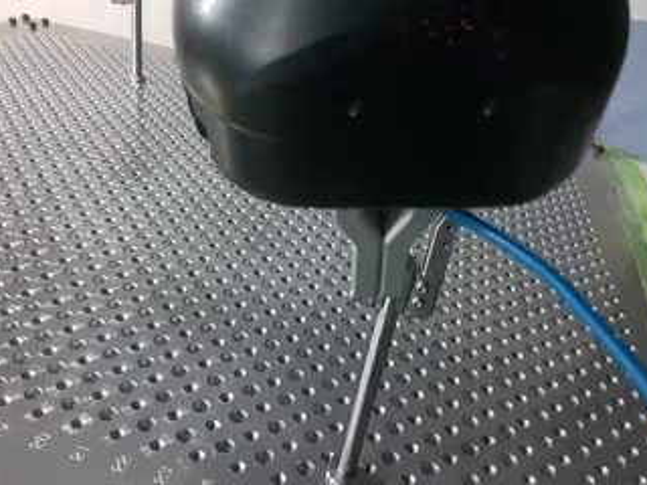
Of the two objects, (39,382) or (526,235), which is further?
(526,235)

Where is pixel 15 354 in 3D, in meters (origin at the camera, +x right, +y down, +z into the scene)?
(-0.164, 0.060, 0.328)

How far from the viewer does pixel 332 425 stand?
12.59 inches

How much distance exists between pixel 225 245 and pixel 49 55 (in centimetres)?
46.7

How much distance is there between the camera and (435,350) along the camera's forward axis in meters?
0.384

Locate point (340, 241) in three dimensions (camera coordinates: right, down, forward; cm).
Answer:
(1.4, -0.1, 48.5)

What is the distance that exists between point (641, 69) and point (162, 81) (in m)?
0.783

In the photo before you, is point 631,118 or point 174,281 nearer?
point 174,281

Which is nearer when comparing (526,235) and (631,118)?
(526,235)

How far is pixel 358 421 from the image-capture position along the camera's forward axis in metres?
0.266

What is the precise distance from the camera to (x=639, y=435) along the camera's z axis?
0.346 meters

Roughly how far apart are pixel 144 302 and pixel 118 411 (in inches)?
3.55

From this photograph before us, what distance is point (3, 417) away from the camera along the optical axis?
0.291 meters

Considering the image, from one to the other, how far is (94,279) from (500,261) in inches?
12.06

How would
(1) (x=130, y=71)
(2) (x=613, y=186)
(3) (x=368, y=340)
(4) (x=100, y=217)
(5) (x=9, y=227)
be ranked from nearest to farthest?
(3) (x=368, y=340), (5) (x=9, y=227), (4) (x=100, y=217), (2) (x=613, y=186), (1) (x=130, y=71)

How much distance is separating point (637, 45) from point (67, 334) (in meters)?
1.084

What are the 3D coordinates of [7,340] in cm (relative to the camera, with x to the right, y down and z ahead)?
(-17.2, 5.3, 33.6)

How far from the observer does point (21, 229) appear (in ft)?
1.413

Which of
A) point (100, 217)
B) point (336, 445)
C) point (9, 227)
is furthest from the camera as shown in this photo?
point (100, 217)

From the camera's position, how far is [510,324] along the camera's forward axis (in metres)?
0.420

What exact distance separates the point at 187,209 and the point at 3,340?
0.613 feet

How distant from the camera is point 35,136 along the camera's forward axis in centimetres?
56.3

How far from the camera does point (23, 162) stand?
516 millimetres
